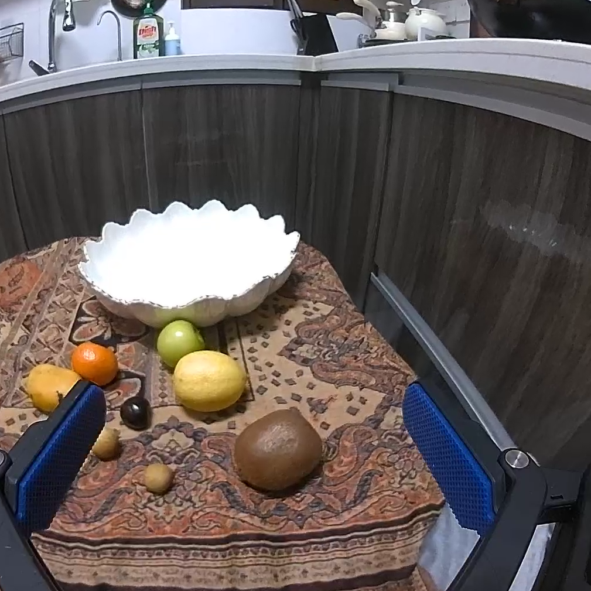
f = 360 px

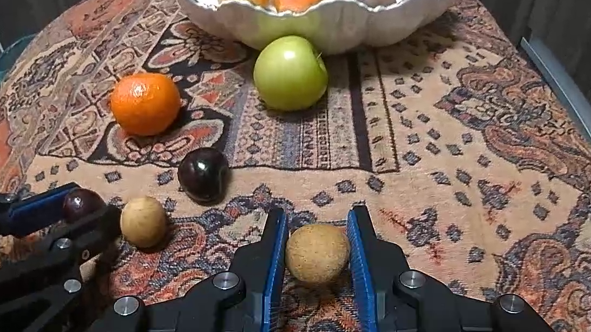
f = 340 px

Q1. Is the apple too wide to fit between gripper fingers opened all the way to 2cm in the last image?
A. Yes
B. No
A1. A

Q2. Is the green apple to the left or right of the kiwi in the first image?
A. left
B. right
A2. A

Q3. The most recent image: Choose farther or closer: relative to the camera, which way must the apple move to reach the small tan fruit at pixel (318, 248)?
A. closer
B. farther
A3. A

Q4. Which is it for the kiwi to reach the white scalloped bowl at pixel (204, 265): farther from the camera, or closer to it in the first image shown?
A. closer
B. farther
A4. B

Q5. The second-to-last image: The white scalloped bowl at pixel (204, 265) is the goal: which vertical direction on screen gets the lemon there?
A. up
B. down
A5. A

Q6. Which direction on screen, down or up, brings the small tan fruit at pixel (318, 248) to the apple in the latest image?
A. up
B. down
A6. A

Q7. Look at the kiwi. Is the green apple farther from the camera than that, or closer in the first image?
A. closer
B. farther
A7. B

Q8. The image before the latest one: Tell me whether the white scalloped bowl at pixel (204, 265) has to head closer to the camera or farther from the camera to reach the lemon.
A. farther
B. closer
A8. B

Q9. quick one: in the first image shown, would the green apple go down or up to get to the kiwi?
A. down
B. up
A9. A

